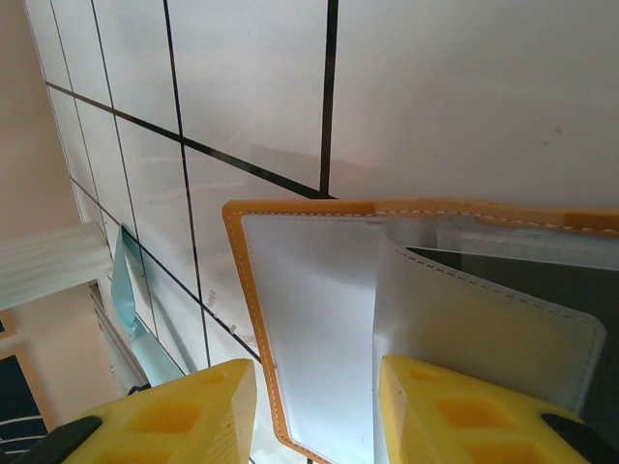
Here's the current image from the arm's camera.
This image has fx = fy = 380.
A string stretched from the surface at (232, 149) to the surface at (365, 343) would measure 92 mm.
Looking at the surface at (162, 57) and the surface at (18, 206), the one further back is the surface at (18, 206).
The Euclidean distance from the surface at (18, 206) to the surface at (327, 128) measures 501 mm.
The z-distance from the camera to the surface at (232, 149) is 154 mm.
The surface at (387, 322) and the surface at (339, 341) sit about 30 mm from each other.
The distance between the lens and the surface at (327, 128) is 112 mm.
Between the surface at (387, 322) and the surface at (339, 341), the one more in the foreground is the surface at (387, 322).
